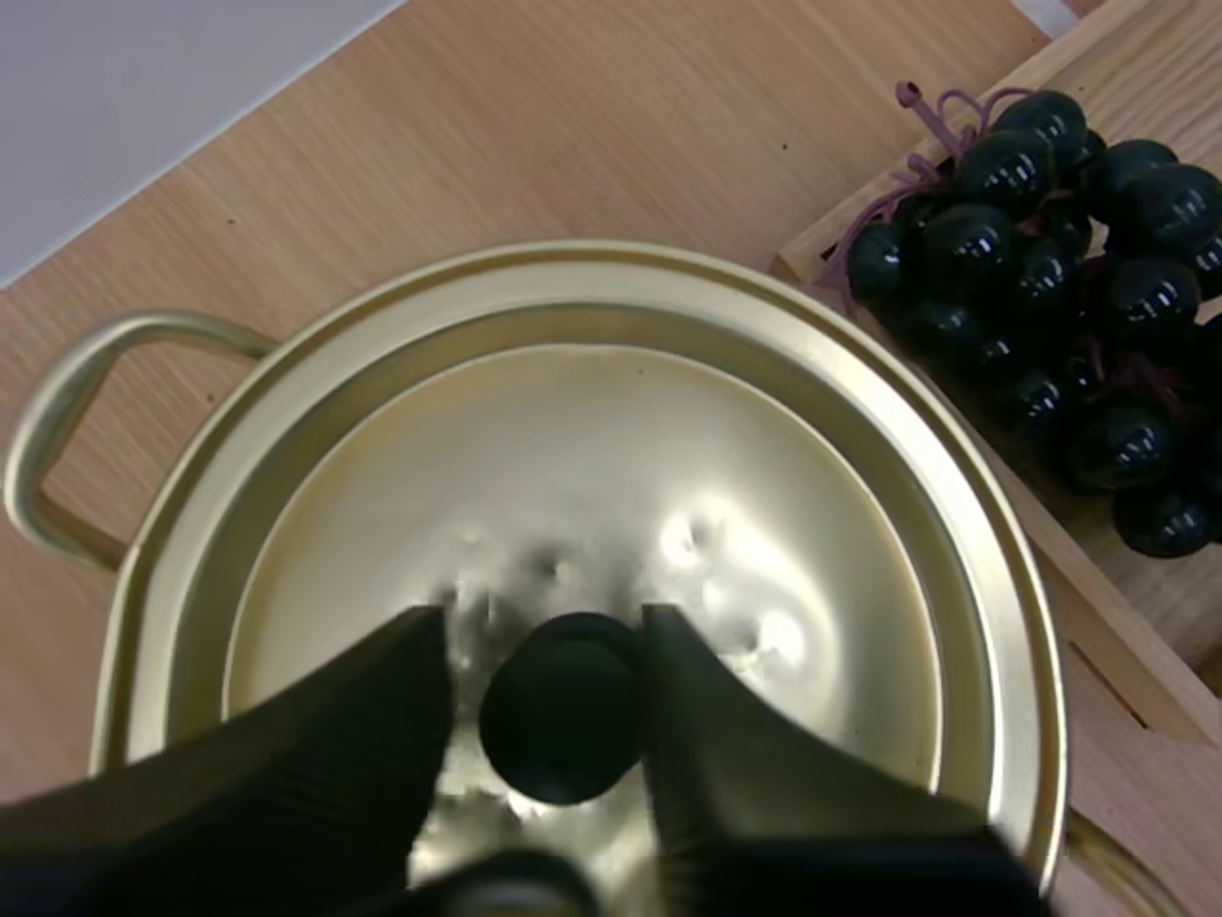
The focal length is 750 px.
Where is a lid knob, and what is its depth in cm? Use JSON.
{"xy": [560, 707], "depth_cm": 10.6}
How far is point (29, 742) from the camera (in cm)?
20.4
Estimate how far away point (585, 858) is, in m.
0.119
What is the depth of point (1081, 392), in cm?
17.3
